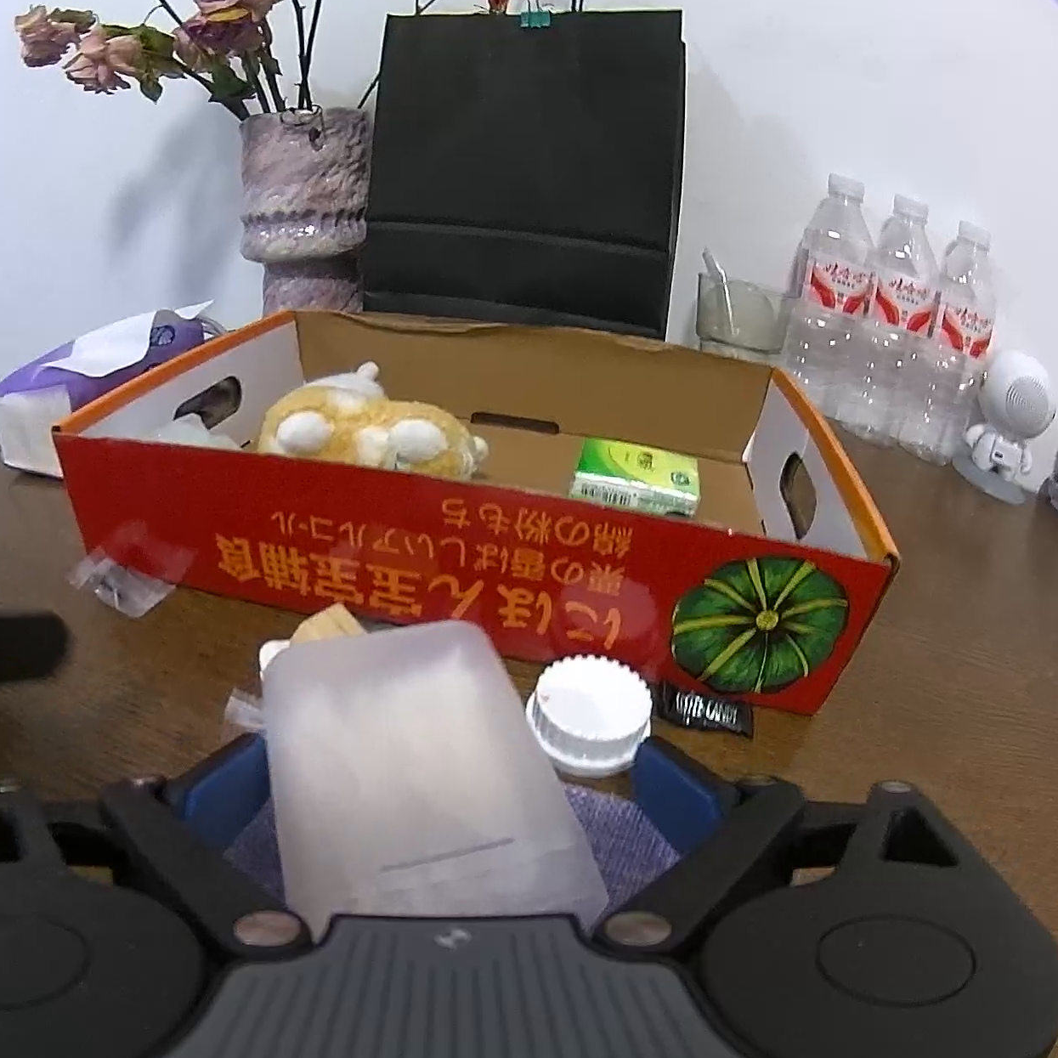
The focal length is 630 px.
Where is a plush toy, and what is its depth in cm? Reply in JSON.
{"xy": [342, 416], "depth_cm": 28.1}
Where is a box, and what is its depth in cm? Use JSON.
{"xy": [752, 596], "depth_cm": 18.5}
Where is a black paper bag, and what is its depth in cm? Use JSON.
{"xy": [526, 151], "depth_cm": 40.1}
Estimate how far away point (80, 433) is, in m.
0.244
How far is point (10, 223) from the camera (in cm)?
74.2
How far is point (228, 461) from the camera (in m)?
0.207
